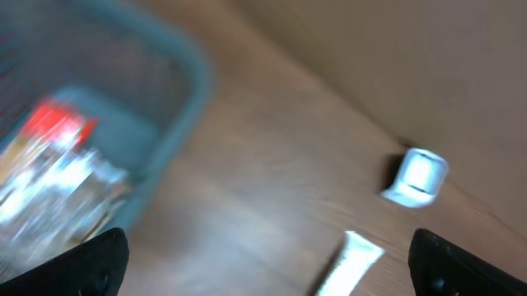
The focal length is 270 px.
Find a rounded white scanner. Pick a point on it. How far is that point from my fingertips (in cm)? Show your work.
Where the fingertips would meet: pixel (262, 243), depth ≈ 9.5 cm
Rounded white scanner: pixel (412, 191), depth ≈ 60.9 cm
Forward = object depth - fingertip depth = 60.9 - 9.5 = 51.4 cm
Right of the fingertips ≈ 34.0 cm
Down from the fingertips ≈ 6.5 cm
Straight-line distance = √(forward² + right² + down²) = √(51.4² + 34.0² + 6.5²) = 62.0 cm
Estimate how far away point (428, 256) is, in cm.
8.2
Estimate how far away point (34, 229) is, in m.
0.389
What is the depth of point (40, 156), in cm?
40.9
